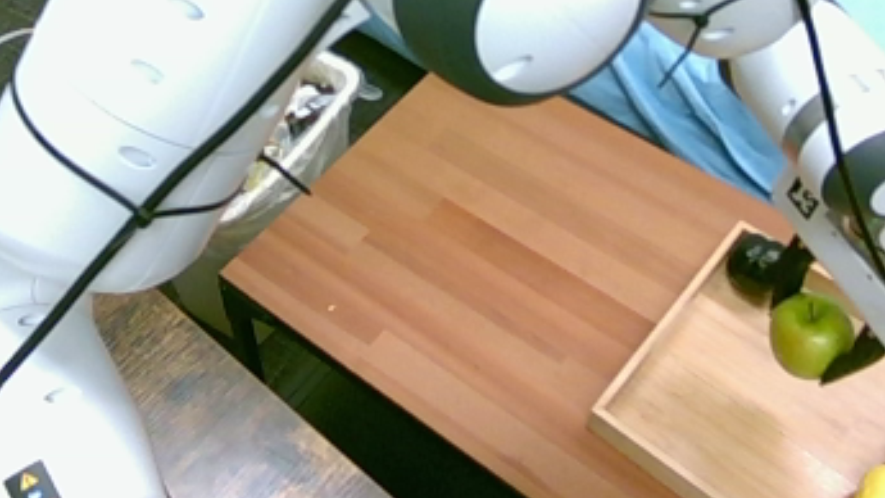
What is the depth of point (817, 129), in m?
0.672
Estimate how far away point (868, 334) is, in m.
0.812
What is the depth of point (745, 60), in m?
0.729
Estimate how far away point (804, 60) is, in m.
0.697
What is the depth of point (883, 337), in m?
0.796
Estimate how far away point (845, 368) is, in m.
0.840
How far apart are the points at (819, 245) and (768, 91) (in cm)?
20.6
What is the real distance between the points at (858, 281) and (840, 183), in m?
0.189
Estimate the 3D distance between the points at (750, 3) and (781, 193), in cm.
44.4
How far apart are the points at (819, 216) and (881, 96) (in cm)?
21.5
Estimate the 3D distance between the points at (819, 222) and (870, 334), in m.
0.096
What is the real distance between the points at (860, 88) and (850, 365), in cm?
29.1
